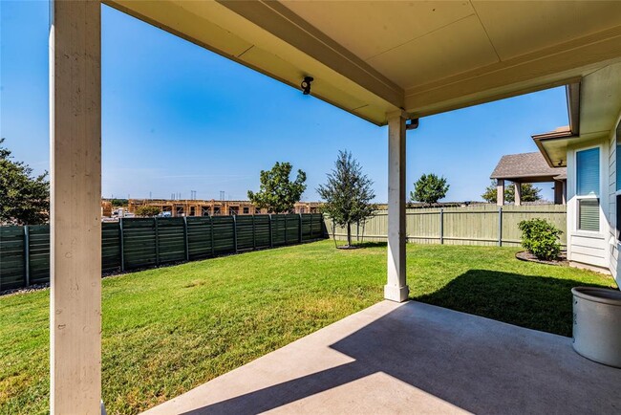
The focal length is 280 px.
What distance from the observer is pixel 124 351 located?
2.82 metres

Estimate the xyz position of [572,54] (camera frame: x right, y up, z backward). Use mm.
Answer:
(2388, 1387, -2520)

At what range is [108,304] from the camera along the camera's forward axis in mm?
4473

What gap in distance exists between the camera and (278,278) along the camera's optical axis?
586 centimetres

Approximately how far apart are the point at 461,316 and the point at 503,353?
2.97 feet

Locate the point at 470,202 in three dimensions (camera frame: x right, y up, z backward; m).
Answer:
(12.88, 0.42, -22.28)

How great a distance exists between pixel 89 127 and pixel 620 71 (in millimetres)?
4655

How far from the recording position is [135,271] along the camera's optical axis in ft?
24.2

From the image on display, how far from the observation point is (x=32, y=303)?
486 cm

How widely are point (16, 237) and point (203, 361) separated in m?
6.22

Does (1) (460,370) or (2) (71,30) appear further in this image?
(1) (460,370)

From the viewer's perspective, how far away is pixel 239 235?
34.2ft

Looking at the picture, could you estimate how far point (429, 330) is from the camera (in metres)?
3.09

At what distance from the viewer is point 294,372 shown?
90.9 inches

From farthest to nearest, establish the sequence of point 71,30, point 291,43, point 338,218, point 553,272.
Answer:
point 338,218 → point 553,272 → point 291,43 → point 71,30

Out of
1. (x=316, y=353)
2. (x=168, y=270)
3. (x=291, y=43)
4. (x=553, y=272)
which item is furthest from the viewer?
(x=168, y=270)

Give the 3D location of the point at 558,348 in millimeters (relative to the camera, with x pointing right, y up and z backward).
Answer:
(2374, -1350, -2650)

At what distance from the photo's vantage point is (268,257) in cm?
875

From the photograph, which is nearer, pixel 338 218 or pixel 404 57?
pixel 404 57

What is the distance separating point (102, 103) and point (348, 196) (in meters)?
9.85

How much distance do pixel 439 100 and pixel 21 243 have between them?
27.6 feet

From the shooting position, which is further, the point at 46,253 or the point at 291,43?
the point at 46,253

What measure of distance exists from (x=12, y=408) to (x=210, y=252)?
24.8 ft
